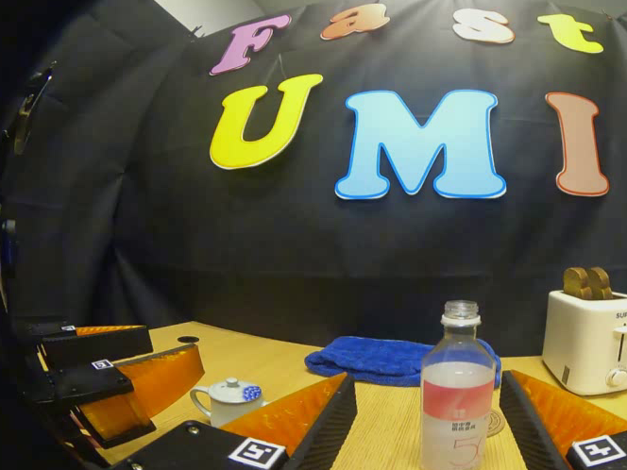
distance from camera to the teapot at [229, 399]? 24.7 cm
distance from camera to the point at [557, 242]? 45.9 cm
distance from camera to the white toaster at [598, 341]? 22.7 cm
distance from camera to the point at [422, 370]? 19.8 cm
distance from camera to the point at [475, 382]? 16.4 cm
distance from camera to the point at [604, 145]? 43.3 cm
